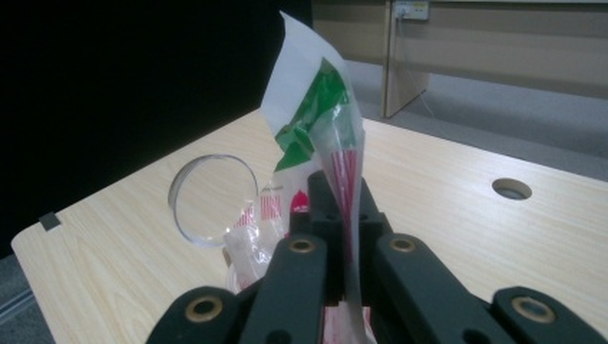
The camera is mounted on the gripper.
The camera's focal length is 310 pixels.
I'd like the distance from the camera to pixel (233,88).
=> Roughly 118.6cm.
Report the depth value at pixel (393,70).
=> Roughly 176.2cm.
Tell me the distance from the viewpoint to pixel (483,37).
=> Roughly 141.9cm.
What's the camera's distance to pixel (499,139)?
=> Roughly 154.7cm.
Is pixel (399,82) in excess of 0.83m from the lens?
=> Yep.
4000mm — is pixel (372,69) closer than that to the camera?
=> Yep.
